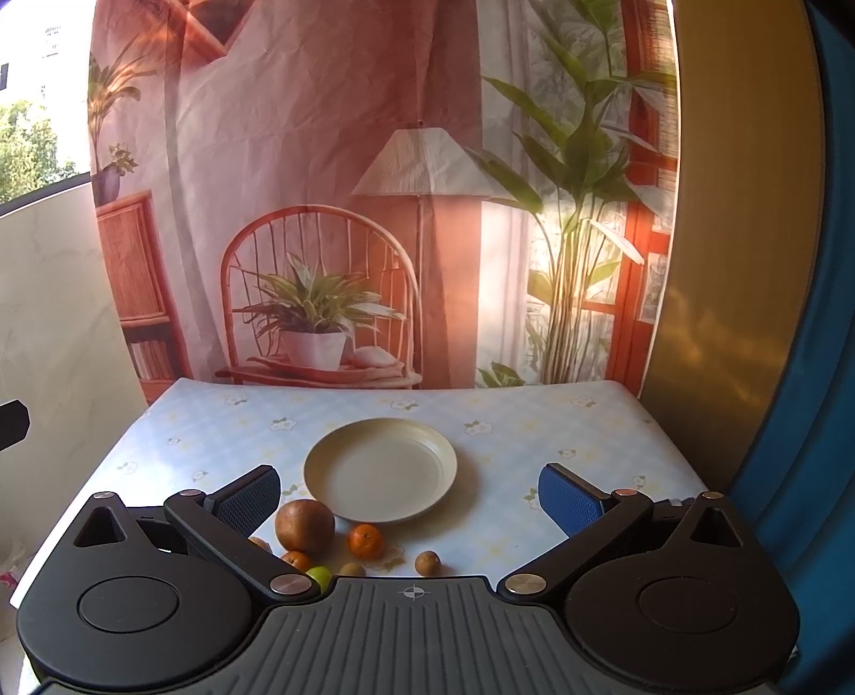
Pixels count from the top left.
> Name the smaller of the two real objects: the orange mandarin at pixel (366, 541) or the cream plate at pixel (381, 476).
The orange mandarin
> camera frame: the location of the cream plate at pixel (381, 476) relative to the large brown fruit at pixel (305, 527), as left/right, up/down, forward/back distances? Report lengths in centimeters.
Right 7 cm / up 2 cm / forward 13 cm
